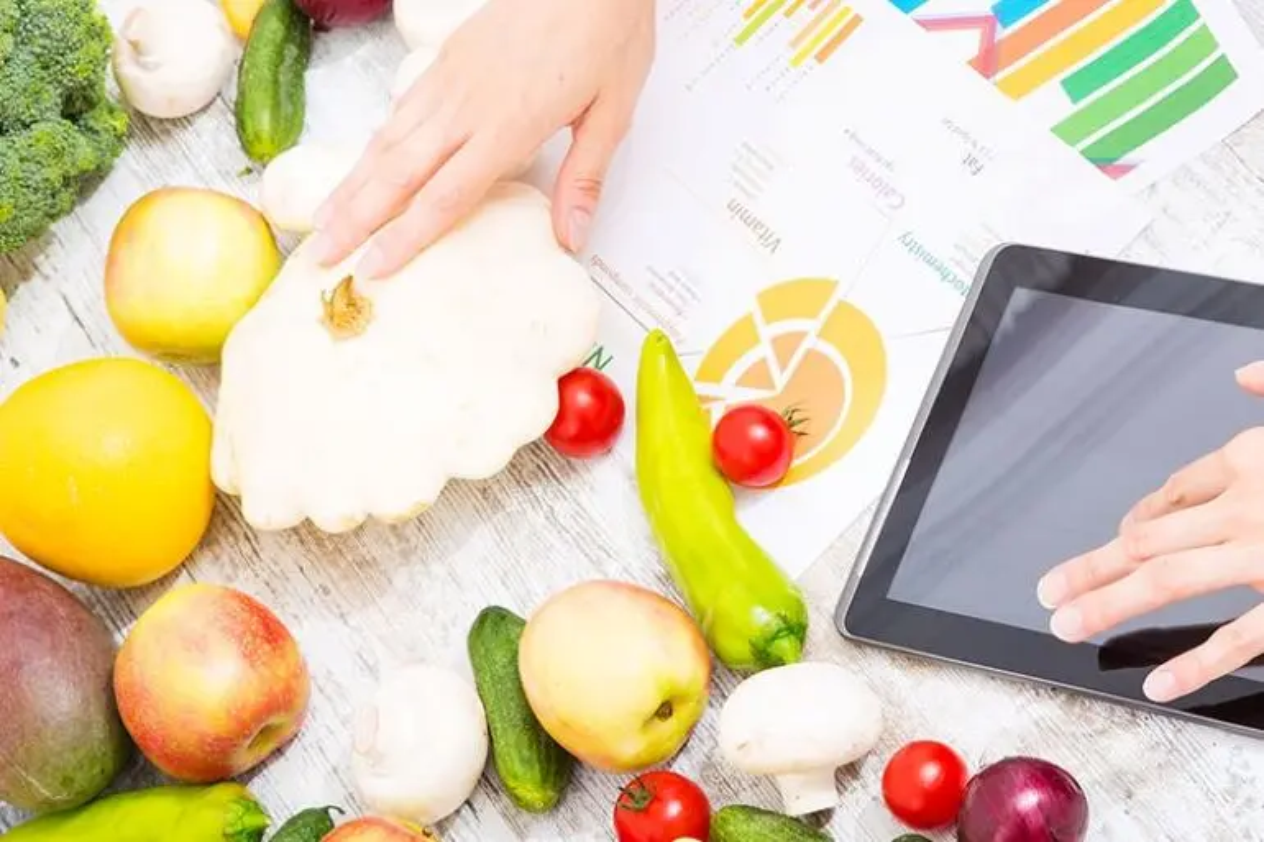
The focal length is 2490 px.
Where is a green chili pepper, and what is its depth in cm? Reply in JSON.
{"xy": [706, 524], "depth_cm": 109.4}
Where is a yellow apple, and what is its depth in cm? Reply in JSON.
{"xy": [614, 673], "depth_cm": 105.4}
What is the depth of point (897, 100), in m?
1.148
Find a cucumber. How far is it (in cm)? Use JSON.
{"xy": [514, 716], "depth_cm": 109.2}
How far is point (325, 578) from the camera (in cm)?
115.3
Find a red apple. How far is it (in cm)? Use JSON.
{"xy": [210, 683], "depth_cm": 107.3}
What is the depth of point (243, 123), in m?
1.187
